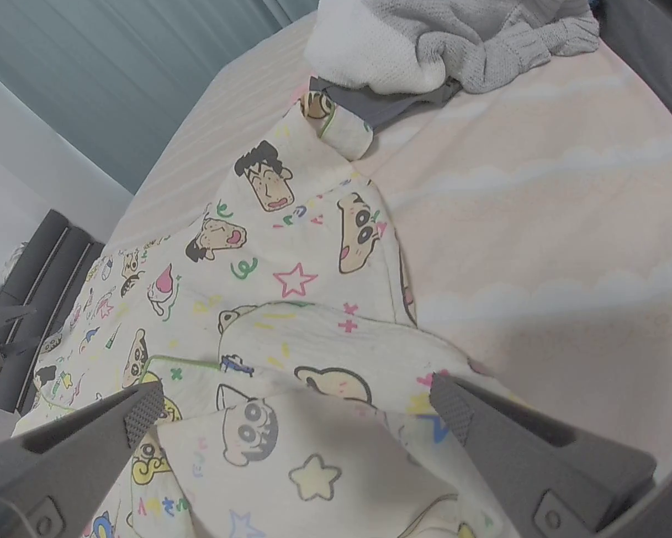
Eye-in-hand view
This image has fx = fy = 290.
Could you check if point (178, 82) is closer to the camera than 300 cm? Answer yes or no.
yes
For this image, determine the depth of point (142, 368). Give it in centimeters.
About 19.9 cm from the camera.
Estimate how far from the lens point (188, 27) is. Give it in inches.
It's 36.5 in away.
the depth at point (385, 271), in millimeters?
145 mm, roughly.
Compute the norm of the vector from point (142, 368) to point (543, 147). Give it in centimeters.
Just about 33.2 cm.
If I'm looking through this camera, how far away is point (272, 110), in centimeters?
Maybe 36.8 cm.
